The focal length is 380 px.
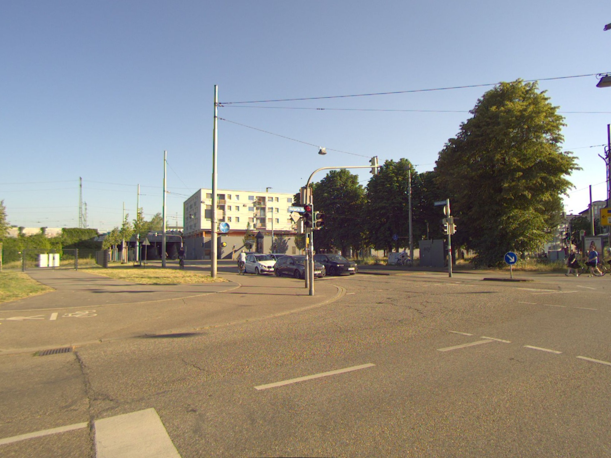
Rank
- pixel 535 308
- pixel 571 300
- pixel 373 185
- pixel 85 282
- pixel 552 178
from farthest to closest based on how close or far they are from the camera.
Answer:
1. pixel 373 185
2. pixel 552 178
3. pixel 85 282
4. pixel 571 300
5. pixel 535 308

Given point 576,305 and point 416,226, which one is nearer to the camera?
point 576,305

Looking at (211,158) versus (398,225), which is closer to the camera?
(211,158)

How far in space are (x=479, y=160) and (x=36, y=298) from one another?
104 feet

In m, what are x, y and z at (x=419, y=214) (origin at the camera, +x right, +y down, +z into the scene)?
(15.45, -1.88, 51.61)

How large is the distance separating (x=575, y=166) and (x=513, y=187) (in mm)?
5387

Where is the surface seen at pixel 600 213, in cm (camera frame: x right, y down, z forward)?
(2196, -108, 2861)

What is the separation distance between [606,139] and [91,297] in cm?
3500

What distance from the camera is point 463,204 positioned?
35043 millimetres

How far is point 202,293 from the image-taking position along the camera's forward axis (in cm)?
1283

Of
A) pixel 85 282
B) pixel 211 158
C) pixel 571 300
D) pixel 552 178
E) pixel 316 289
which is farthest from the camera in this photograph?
pixel 552 178

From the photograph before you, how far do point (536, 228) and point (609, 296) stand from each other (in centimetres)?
2637

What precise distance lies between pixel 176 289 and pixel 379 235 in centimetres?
4117

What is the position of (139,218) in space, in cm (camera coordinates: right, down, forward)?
(-1609, -95, 3609)

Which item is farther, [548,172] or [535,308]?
[548,172]

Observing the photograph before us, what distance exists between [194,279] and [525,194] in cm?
2706

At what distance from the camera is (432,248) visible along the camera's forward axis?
123 feet

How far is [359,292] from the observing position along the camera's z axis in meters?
13.4

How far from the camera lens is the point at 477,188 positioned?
35.4m

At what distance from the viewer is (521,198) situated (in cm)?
3298

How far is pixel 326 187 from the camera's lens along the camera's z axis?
55445 millimetres

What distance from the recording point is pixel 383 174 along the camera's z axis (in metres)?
49.9

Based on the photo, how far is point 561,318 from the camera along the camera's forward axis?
7.63 m
